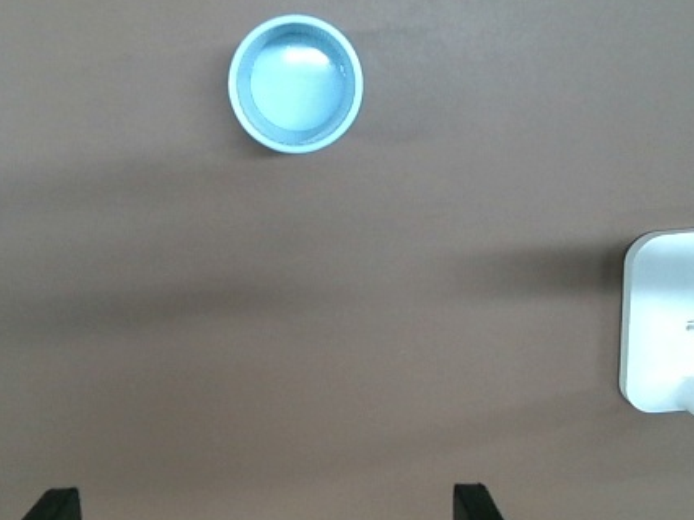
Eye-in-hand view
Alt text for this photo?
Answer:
A round light-blue dish and a white rounded object rest on a plain brownish-grey surface.
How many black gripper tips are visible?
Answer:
Two black gripper tips are visible.
From the fingertips, how far forward (along the gripper axis) is the blue cup @ [297, 83] (millimeters)?
Answer:
364
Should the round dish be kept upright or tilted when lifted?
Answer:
Upright
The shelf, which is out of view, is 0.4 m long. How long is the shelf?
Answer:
0.4 m
